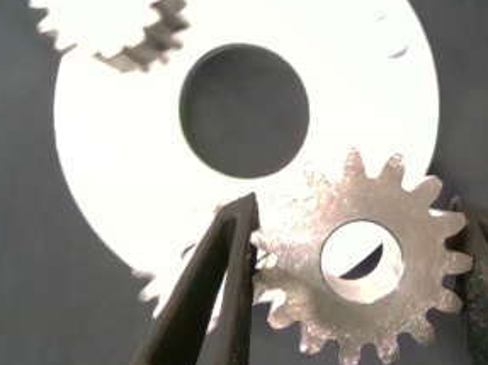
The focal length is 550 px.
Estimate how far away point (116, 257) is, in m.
0.213
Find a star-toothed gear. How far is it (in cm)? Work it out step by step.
Pixel: (352, 311)
Endpoints: (270, 310), (451, 212)
Span in pixels = sqrt((451 - 270)^2 + (310 - 212)^2) = 206 px
Real span: about 3.9 cm
Depth = focal length * real span / span in pixels = 550 * 3.9 / 206 = 10.4 cm
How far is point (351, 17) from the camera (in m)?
0.199
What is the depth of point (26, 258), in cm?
21.5
